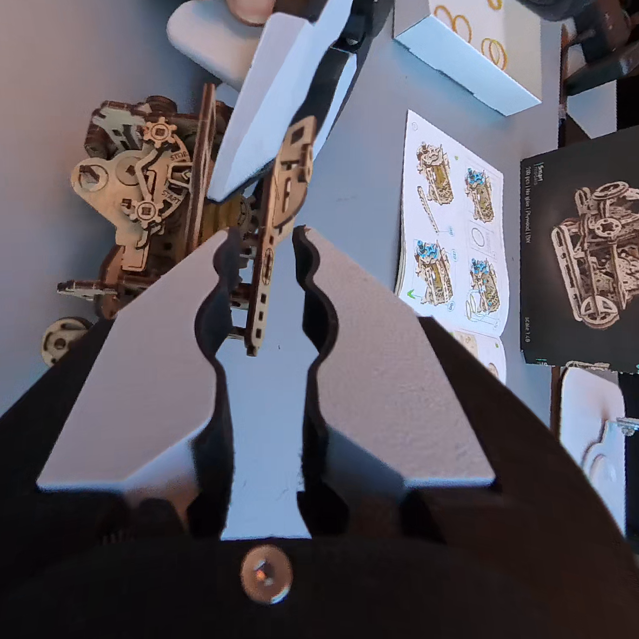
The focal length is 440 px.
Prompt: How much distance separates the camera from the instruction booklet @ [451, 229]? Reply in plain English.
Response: Along the camera's viewing axis, the instruction booklet @ [451, 229] is 35.5 centimeters out.

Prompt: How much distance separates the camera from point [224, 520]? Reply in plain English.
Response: Along the camera's viewing axis, point [224, 520] is 22.1 centimeters out.

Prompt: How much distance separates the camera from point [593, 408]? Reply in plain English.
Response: Along the camera's viewing axis, point [593, 408] is 52.0 centimeters out.

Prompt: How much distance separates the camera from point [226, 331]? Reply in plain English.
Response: Along the camera's viewing axis, point [226, 331] is 11.0 centimeters out.

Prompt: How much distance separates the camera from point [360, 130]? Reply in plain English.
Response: Along the camera's viewing axis, point [360, 130] is 29.2 centimeters out.

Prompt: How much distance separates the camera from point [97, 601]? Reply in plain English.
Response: Along the camera's viewing axis, point [97, 601] is 4.9 centimeters out.

